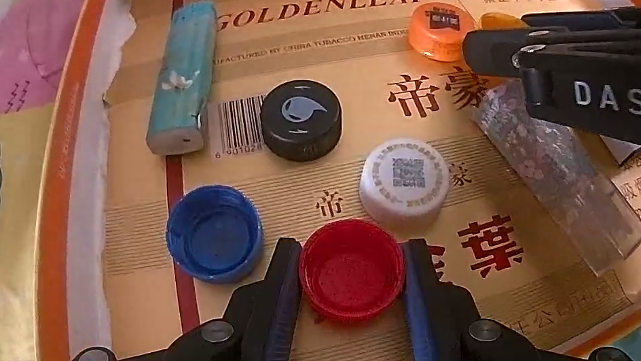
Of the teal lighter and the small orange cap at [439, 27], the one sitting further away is the small orange cap.
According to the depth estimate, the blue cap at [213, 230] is 0.12 m from the camera.
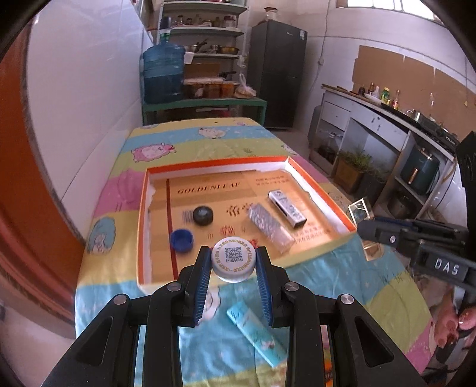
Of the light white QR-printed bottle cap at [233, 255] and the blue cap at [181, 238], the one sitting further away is the blue cap.
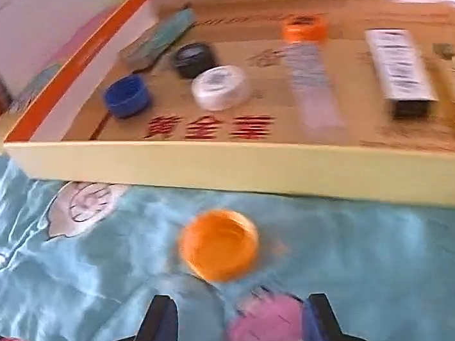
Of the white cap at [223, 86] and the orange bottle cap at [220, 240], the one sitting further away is the white cap.
